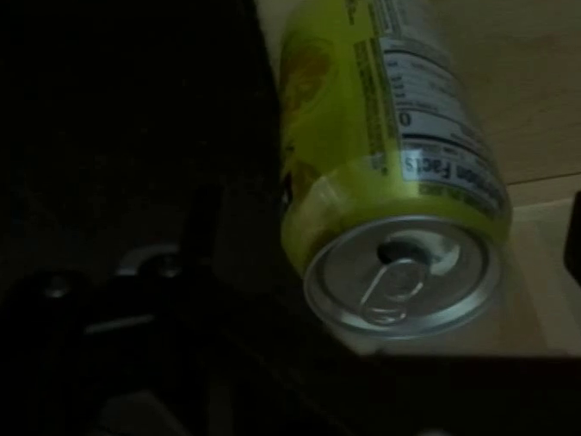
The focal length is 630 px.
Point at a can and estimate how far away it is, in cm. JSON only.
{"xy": [394, 196], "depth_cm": 15.8}
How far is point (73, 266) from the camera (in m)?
0.352
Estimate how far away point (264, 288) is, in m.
0.361
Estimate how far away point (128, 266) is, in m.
0.349
